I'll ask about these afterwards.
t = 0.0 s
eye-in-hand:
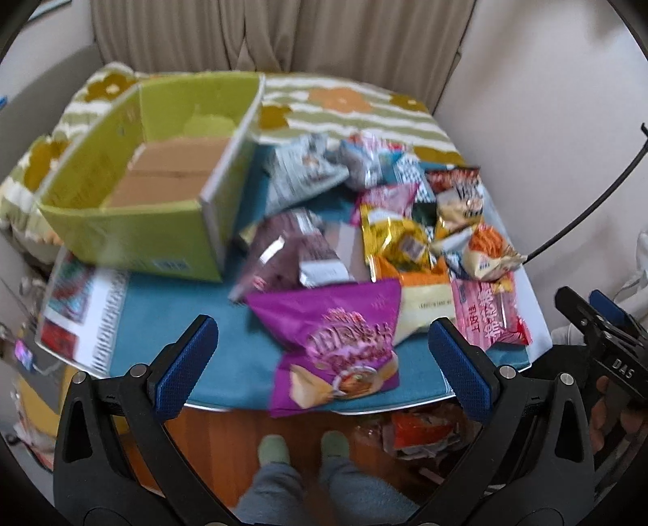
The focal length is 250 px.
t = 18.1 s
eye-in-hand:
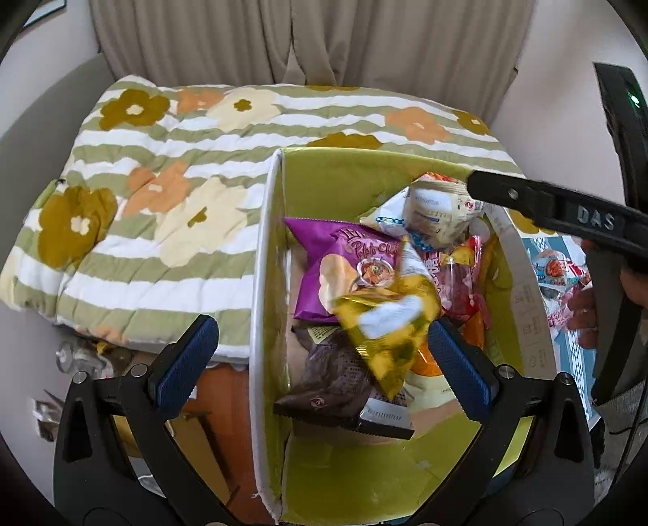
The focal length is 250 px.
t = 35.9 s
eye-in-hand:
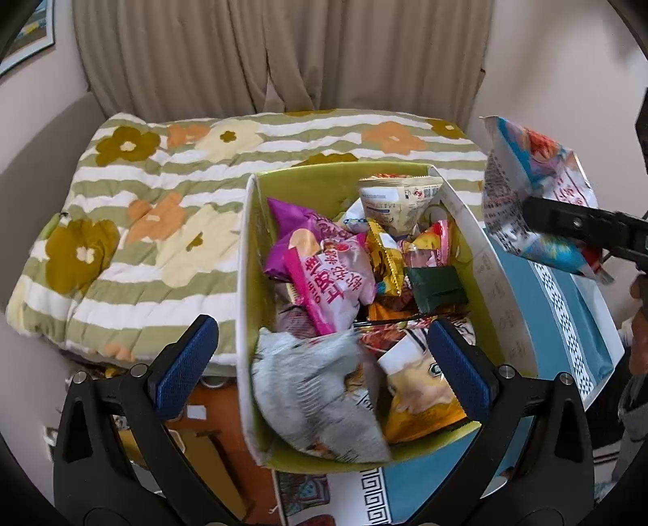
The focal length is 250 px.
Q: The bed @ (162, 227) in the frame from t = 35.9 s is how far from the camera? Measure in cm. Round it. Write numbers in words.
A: sixty-two centimetres
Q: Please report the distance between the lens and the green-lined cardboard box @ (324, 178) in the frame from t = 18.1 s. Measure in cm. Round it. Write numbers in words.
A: twenty-six centimetres
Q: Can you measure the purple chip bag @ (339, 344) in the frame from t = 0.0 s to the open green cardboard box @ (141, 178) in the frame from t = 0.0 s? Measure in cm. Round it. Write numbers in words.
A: thirty-nine centimetres
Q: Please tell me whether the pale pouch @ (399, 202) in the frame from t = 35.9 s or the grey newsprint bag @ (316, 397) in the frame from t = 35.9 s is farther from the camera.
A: the pale pouch
